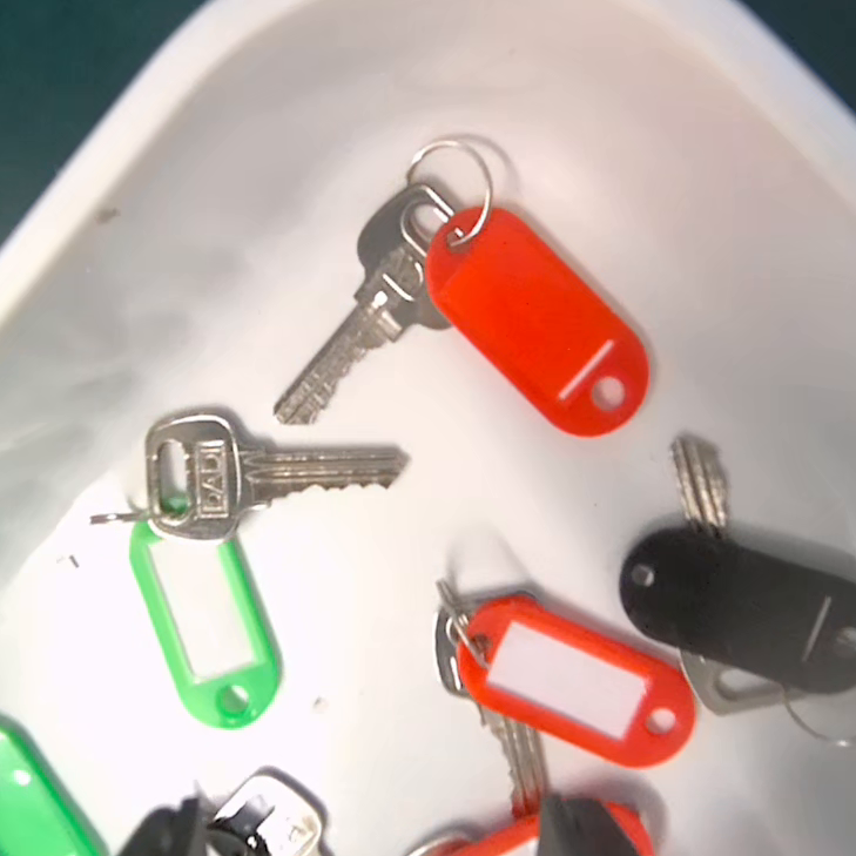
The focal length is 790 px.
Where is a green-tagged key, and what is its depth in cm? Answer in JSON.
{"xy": [196, 585], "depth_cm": 16.9}
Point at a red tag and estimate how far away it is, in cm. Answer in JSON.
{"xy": [510, 291], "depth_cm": 14.7}
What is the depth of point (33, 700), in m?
0.179
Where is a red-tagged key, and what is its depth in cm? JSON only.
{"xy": [564, 678], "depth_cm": 15.9}
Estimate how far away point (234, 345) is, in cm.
16.2
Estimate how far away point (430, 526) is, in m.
0.161
